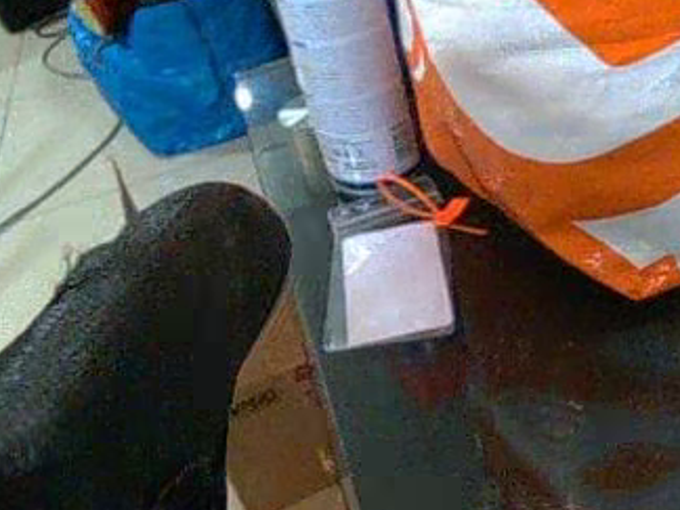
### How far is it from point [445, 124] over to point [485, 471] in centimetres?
14.9 cm

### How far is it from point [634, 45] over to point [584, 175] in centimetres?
5.9 cm

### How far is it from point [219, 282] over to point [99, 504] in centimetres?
2.6 cm

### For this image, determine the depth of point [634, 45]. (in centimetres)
29.8 cm

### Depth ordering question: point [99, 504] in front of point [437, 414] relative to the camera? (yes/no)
yes

